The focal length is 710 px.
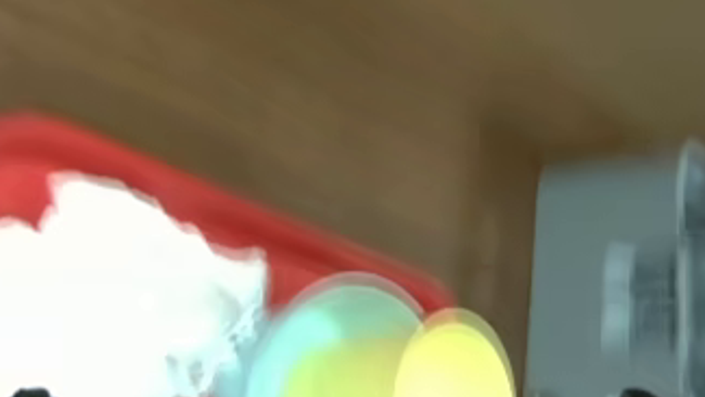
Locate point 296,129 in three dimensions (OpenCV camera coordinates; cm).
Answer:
(-2.9, -3.6, 36.5)

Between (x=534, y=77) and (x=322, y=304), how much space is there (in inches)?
11.98

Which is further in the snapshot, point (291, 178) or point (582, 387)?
point (582, 387)

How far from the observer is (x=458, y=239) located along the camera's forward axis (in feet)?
1.447

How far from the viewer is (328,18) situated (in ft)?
1.293

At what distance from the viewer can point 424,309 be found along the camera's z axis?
1.285ft

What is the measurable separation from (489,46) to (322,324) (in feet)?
0.869

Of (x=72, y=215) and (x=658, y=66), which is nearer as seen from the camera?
(x=72, y=215)

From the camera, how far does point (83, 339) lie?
0.836ft

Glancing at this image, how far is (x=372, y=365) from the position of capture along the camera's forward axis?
27.7cm

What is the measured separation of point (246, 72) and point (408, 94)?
0.392 ft

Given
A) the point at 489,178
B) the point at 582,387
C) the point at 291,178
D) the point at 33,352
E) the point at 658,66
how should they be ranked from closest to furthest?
the point at 33,352
the point at 291,178
the point at 582,387
the point at 489,178
the point at 658,66

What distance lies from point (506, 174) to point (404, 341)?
0.242 m

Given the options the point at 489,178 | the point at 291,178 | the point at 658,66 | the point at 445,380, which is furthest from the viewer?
the point at 658,66

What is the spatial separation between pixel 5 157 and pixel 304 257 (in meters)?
0.144

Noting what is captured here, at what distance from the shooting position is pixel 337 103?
389mm

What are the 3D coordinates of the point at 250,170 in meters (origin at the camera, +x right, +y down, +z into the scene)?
(-0.050, -0.014, 0.342)

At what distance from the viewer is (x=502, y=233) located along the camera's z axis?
473 mm

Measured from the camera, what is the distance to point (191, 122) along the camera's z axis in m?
0.323

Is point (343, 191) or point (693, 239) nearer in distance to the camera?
point (343, 191)

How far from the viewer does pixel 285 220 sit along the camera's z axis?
330 mm

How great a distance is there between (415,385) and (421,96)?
0.712 ft

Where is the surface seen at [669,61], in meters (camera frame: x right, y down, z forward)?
(0.256, -0.111, 0.568)
